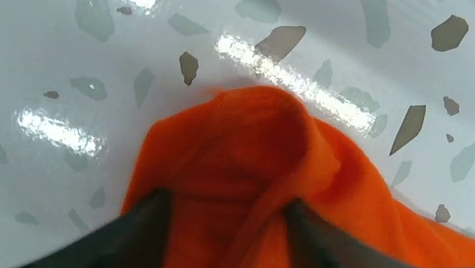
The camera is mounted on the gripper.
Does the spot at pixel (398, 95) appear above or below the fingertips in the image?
Above.

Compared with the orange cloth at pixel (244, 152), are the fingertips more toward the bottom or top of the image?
Bottom.

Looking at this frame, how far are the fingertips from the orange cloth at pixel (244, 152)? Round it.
2 centimetres.

